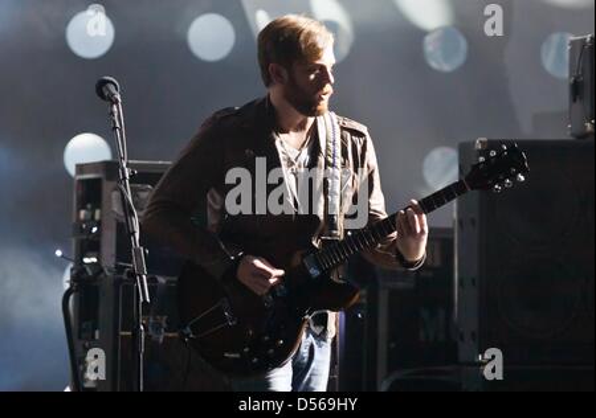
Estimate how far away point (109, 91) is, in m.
7.561
